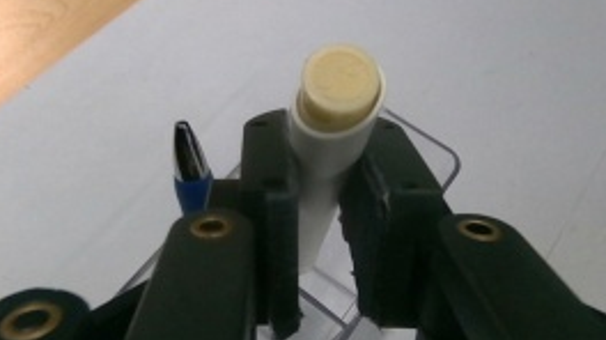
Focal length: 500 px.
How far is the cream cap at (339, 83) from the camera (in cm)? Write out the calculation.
True span ≈ 1.4 cm
Edge pixels: (339, 44), (339, 129)
Apparent span = 129 − 44 = 85 px
Depth = focal length × true span ÷ apparent span = 500 × 1.4 ÷ 85 = 8.2 cm
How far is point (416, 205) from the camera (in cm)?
8.6
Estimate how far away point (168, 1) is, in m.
0.329
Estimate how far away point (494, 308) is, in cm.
6.3
